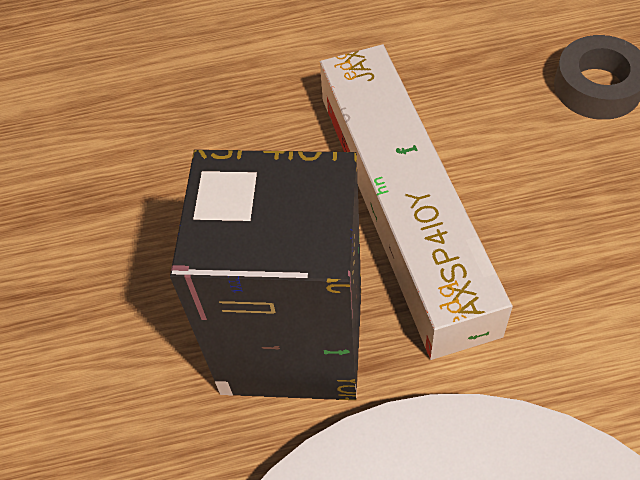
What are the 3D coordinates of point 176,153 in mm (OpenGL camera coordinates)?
(-93, 56, -528)

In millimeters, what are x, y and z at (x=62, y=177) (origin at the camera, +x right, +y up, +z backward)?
(-164, 40, -523)

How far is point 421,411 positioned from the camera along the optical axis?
407mm

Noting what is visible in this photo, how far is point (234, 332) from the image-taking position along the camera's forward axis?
1.213ft

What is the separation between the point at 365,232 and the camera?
48.7 centimetres

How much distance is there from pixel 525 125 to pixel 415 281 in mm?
160

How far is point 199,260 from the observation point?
33.2cm

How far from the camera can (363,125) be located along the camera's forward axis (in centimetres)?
48.2

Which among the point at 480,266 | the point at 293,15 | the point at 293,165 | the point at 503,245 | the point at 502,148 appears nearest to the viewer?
the point at 293,165

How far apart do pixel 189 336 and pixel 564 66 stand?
29.0 cm

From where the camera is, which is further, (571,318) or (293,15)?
(293,15)

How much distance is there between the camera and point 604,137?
51.5cm

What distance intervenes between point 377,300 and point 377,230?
45mm

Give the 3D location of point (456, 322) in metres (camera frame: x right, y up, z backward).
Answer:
(0.068, -0.041, -0.411)

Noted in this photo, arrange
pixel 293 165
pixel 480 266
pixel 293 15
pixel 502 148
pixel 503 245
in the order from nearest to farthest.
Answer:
1. pixel 293 165
2. pixel 480 266
3. pixel 503 245
4. pixel 502 148
5. pixel 293 15

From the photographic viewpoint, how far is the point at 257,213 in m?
0.343

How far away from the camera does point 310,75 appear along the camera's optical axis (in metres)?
0.558

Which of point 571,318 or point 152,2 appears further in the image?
point 152,2

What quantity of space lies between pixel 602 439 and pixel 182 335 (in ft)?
0.741

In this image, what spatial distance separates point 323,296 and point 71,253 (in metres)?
0.218

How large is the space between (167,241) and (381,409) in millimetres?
171

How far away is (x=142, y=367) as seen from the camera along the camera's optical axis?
449mm

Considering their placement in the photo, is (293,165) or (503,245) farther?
(503,245)
